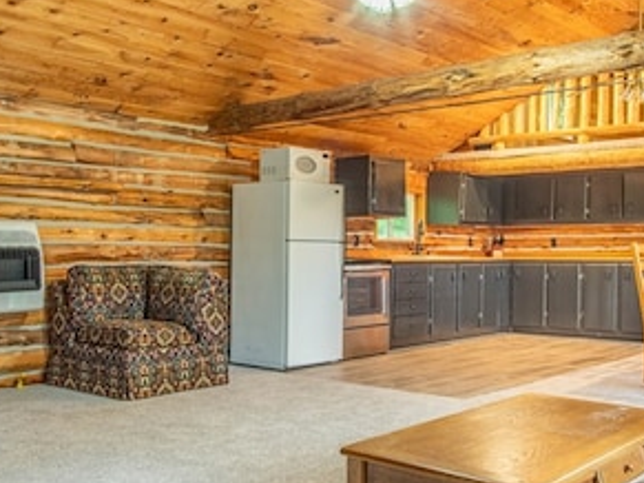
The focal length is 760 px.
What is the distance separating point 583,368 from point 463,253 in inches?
145

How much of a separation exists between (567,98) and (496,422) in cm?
784

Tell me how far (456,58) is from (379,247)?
2779mm

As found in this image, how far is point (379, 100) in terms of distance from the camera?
6.26 m

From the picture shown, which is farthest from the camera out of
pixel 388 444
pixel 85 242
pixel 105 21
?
pixel 85 242

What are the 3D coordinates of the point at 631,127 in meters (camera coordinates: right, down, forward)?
(3.70, -1.36, 9.35)

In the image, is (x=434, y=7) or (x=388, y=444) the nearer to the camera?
(x=388, y=444)

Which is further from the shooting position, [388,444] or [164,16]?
[164,16]

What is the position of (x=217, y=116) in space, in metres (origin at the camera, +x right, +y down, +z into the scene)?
(-1.00, -1.19, 7.22)

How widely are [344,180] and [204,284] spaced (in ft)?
9.84

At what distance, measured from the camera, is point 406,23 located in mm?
6642

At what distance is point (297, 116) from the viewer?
21.9 ft

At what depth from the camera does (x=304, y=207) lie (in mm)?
6948

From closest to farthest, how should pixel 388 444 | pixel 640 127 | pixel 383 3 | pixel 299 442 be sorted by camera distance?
pixel 388 444, pixel 383 3, pixel 299 442, pixel 640 127

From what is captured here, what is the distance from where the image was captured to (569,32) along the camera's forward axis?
7744mm

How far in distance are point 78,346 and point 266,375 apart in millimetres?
1640

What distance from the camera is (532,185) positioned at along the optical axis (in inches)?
407

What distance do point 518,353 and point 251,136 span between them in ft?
12.0

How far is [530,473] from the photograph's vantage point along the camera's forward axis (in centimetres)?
218

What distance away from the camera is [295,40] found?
6.36 metres

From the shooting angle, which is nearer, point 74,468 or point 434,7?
point 74,468

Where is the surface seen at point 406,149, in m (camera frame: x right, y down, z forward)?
(1.03, -1.14, 9.54)

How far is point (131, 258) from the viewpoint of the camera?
6665 millimetres
